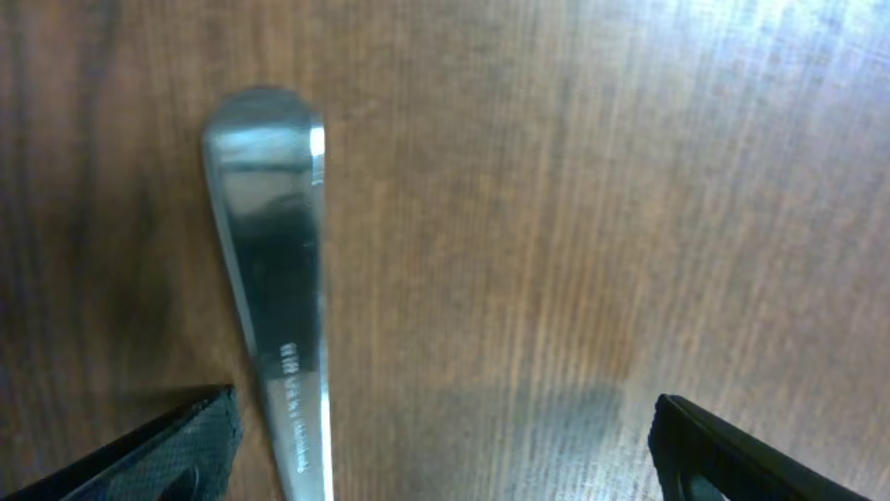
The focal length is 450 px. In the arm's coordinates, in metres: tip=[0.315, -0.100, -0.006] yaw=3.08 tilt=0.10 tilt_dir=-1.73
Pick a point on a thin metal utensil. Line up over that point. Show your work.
Thin metal utensil: at (264, 132)
Where the gripper would land: (440, 399)
Error right in the image: about -0.030 m
Error up in the image: about 0.057 m
Image right, in the arm's axes = (cos(yaw), sin(yaw)) = (cos(3.08), sin(3.08)) = (-0.998, 0.062)
Image up, in the arm's axes = (-sin(yaw), cos(yaw)) = (-0.062, -0.998)
Move = error right * image right + error up * image up = -0.030 * (-0.998, 0.062) + 0.057 * (-0.062, -0.998) = (0.026, -0.059) m
Target = tip + move = (0.315, -0.100) + (0.026, -0.059) = (0.341, -0.159) m
Length of the move = sqrt(0.026^2 + (-0.059)^2) = 0.064 m
Lined up to begin with (within 0.02 m)? 0.064 >= 0.02, so no
